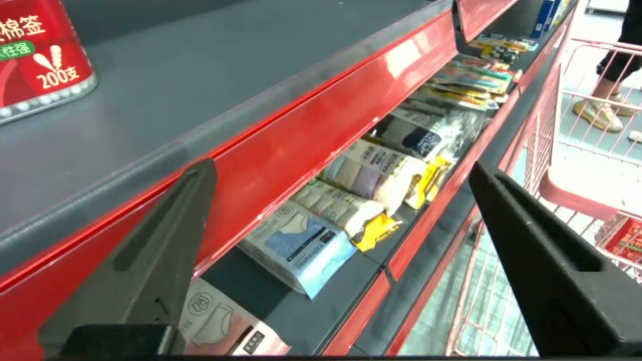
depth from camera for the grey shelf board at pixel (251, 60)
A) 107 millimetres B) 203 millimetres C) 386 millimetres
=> B) 203 millimetres
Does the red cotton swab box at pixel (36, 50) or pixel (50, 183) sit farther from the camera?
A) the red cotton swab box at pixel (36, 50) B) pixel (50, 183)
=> A) the red cotton swab box at pixel (36, 50)
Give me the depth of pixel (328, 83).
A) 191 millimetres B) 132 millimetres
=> A) 191 millimetres
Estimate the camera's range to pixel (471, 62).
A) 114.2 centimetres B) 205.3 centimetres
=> A) 114.2 centimetres
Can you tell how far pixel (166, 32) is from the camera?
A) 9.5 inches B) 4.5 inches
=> A) 9.5 inches
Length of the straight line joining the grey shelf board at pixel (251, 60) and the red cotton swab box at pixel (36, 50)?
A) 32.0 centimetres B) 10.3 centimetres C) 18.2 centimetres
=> B) 10.3 centimetres
